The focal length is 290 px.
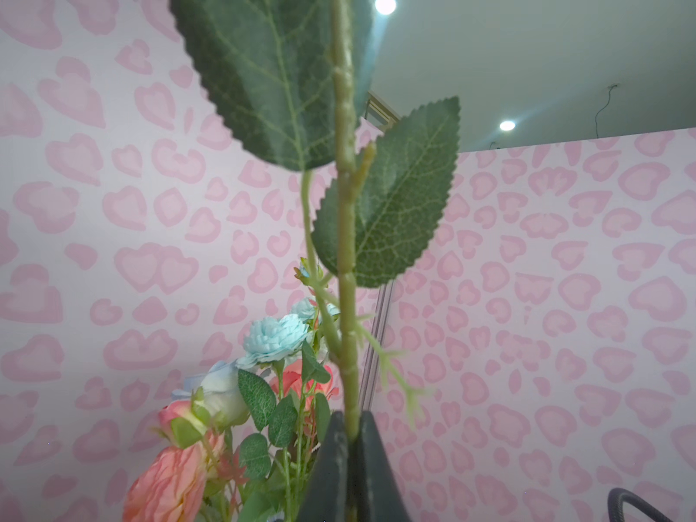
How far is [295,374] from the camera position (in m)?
0.307

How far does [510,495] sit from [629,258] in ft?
1.727

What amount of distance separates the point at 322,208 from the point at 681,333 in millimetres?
738

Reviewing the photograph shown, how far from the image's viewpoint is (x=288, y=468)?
0.264m

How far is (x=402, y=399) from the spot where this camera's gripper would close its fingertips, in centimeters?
82.7

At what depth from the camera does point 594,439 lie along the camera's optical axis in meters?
0.560

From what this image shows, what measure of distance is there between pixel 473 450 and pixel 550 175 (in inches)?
24.90

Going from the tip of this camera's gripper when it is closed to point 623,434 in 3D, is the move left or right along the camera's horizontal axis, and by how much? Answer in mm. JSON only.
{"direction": "right", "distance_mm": 508}

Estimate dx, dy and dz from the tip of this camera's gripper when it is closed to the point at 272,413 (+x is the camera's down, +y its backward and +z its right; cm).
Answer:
(8.1, -17.6, -7.0)

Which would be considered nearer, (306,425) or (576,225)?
(306,425)

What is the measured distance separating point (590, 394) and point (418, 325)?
39.3 centimetres

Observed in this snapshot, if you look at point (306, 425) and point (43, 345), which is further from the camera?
point (43, 345)

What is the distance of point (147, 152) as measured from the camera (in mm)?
467

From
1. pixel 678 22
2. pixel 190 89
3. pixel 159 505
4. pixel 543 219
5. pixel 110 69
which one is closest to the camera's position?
pixel 159 505

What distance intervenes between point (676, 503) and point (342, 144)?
2.602 feet

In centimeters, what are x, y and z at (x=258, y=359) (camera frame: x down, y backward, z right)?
(8.5, -27.2, -8.3)

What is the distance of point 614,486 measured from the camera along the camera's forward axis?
0.532m

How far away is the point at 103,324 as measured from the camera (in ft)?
1.478

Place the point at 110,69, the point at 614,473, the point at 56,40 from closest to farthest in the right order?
the point at 56,40 → the point at 110,69 → the point at 614,473

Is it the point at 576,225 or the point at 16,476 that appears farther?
the point at 576,225

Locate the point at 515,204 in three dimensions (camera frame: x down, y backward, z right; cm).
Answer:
(-13.1, -71.6, 41.2)

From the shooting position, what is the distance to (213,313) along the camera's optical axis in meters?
0.568

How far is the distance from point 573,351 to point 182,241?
791mm

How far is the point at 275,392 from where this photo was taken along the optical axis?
0.299 metres

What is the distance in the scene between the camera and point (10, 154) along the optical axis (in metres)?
0.368

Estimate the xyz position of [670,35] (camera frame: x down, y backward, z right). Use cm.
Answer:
(-108.4, -148.6, 165.6)

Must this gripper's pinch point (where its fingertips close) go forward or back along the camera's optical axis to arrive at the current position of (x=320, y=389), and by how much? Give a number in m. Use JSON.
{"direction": "forward", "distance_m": 0.181}
